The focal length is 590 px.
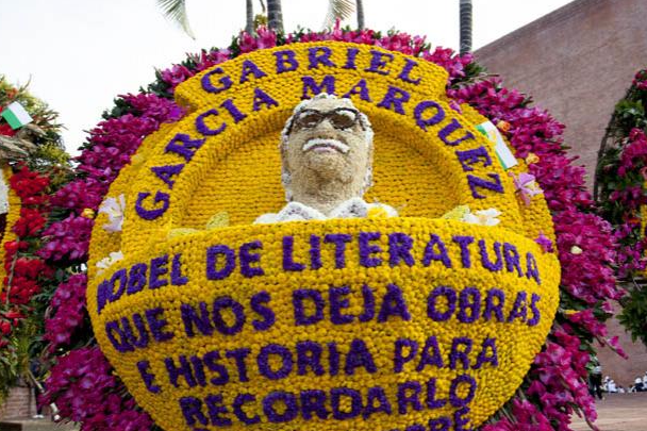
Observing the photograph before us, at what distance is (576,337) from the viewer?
3.02 meters

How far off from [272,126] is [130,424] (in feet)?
6.16

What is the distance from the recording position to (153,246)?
2736 millimetres

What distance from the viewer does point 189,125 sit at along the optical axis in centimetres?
348

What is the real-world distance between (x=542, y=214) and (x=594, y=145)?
12919mm

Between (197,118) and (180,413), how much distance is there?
1697 millimetres

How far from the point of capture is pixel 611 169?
4062 mm

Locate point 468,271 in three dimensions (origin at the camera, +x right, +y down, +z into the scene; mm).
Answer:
(629, 245, 2543)

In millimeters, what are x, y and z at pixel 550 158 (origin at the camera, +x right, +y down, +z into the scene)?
(1320, -332, 3444)

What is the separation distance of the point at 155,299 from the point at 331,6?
8.76m

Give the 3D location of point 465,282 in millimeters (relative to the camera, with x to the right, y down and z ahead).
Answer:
(614, 290, 2537)

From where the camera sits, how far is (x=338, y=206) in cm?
326

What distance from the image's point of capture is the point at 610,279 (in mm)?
3188

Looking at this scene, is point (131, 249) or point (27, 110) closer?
point (131, 249)

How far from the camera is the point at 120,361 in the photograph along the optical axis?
9.22 feet

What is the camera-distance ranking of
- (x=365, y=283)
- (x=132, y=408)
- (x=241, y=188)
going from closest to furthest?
(x=365, y=283), (x=132, y=408), (x=241, y=188)

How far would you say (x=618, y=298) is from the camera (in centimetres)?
343

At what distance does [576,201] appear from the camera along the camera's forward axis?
133 inches

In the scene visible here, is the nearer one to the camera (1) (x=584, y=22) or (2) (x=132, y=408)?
(2) (x=132, y=408)

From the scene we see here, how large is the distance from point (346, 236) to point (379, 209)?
2.12 feet

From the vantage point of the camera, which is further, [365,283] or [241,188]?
[241,188]

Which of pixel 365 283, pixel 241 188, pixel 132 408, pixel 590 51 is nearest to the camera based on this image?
pixel 365 283

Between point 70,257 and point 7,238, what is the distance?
0.44 meters
